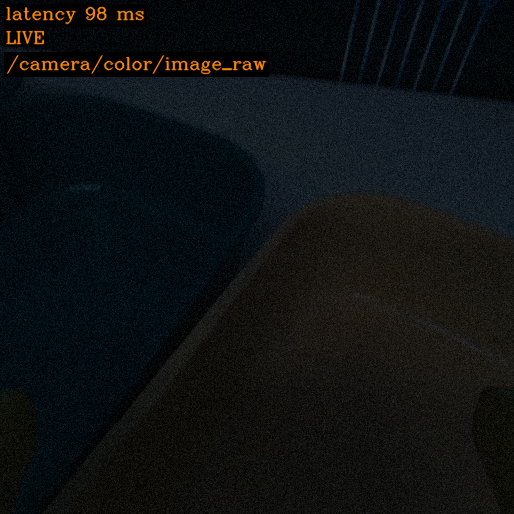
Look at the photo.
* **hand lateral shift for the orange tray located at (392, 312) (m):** 0.075 right
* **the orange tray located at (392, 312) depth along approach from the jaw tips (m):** 0.127
